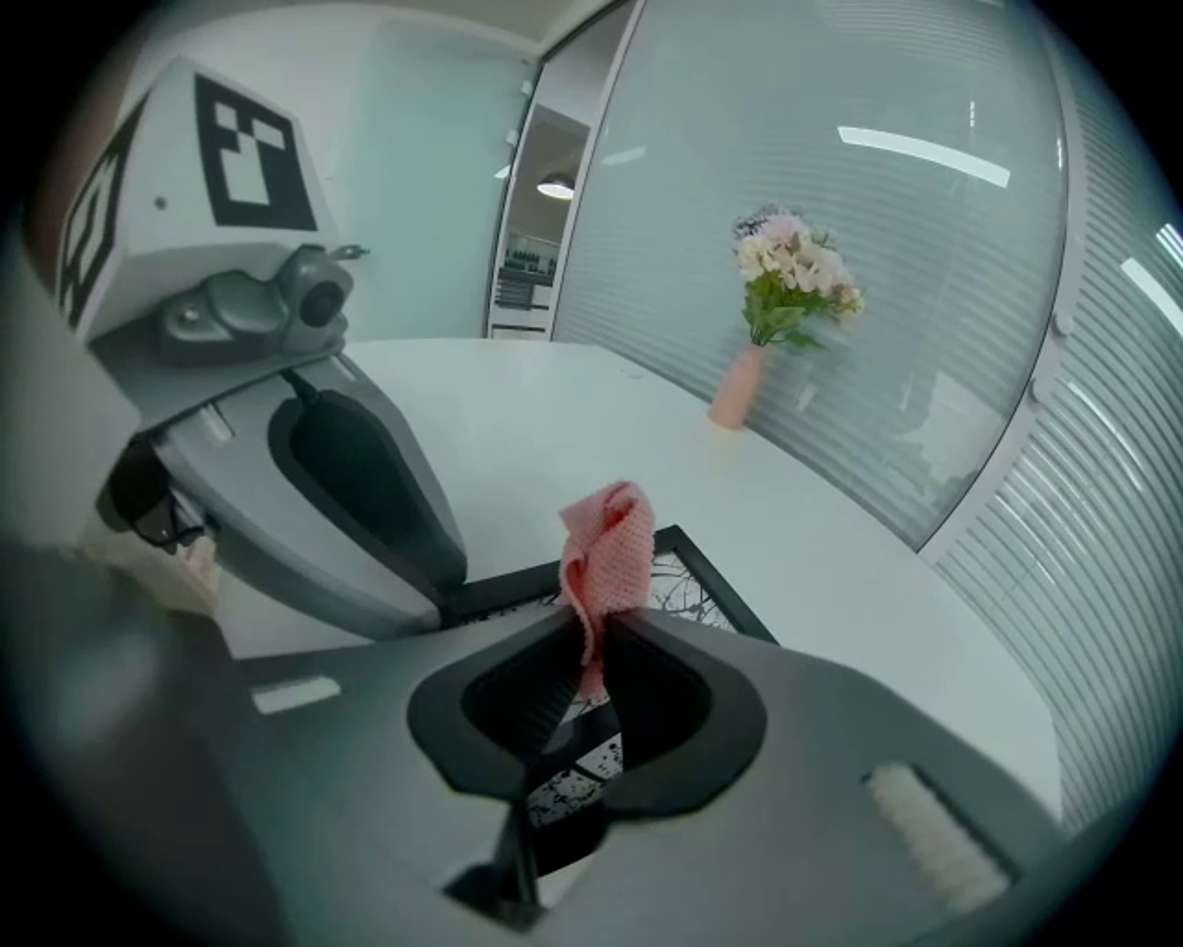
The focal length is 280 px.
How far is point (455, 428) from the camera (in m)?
0.238
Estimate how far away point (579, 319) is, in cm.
78.8
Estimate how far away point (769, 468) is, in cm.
32.3
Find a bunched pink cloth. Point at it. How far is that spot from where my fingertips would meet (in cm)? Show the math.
Where the fingertips would meet: at (577, 598), depth ≈ 10.7 cm
Bunched pink cloth: at (610, 548), depth ≈ 10.3 cm
Ahead = object depth − fingertip depth = 10.3 − 10.7 = -0.4 cm
Right of the fingertips ≈ 1.3 cm
Down from the fingertips ≈ -2.2 cm
Total distance = √(ahead² + right² + down²) = √((-0.4)² + 1.3² + (-2.2)²) = 2.6 cm
